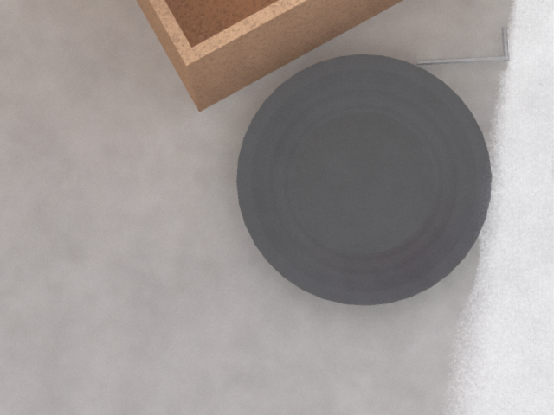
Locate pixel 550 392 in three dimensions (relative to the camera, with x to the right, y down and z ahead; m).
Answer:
(0.214, 0.145, 1.549)

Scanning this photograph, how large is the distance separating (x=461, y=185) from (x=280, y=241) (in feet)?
0.49

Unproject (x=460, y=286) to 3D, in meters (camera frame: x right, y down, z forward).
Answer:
(0.145, 0.063, 1.562)

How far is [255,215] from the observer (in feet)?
5.10

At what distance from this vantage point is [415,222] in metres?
1.57

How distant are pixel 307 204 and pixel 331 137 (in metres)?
0.06

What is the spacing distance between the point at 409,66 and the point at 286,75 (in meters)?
0.10

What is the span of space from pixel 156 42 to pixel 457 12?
9.61 inches

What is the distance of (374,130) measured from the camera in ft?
5.18

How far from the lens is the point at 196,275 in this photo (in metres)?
1.57

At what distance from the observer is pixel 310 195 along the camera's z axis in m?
1.57

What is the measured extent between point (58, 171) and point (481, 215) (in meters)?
0.34

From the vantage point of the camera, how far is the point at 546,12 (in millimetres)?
1594

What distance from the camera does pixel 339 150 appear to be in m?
1.58

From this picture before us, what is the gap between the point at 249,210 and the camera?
1.55 metres

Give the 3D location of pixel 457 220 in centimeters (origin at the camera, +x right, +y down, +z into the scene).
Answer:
(14.2, 1.0, 155.6)

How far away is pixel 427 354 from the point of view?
1.55m

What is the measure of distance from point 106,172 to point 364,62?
0.22 m
